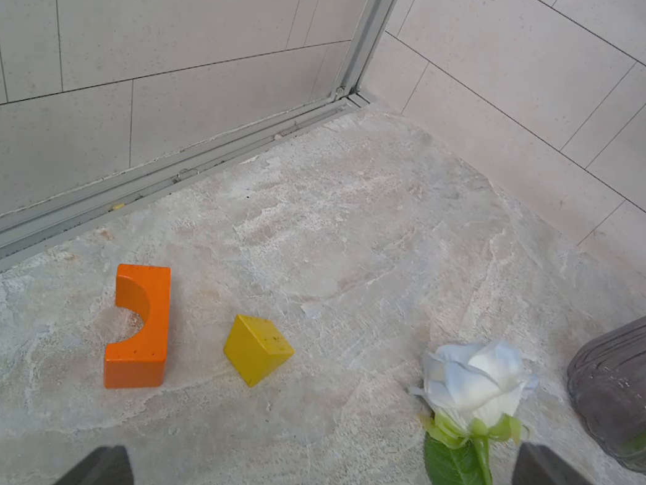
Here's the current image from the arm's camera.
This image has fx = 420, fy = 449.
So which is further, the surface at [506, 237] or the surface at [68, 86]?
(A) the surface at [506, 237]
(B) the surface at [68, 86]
A
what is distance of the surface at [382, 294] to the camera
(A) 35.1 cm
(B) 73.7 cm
A
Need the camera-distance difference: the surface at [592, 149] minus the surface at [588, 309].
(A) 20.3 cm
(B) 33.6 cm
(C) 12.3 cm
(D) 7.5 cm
D
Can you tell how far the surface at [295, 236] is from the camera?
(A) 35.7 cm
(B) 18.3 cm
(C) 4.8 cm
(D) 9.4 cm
A
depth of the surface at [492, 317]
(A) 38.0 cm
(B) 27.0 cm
A
